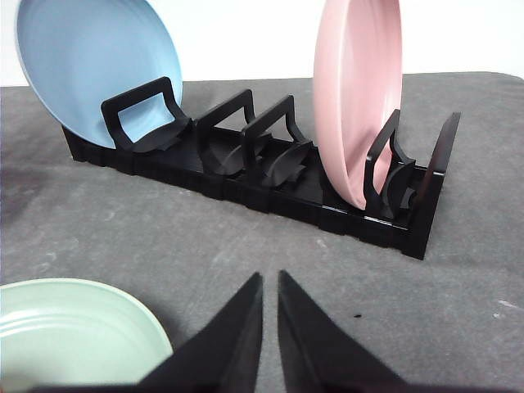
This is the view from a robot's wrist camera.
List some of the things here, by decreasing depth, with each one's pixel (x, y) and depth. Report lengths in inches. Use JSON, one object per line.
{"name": "black dish rack", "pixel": [264, 162], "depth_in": 16.2}
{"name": "light blue plate", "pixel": [76, 56], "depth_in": 15.9}
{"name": "pink plate", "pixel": [358, 83], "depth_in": 13.5}
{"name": "light green plate", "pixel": [60, 331], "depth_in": 9.3}

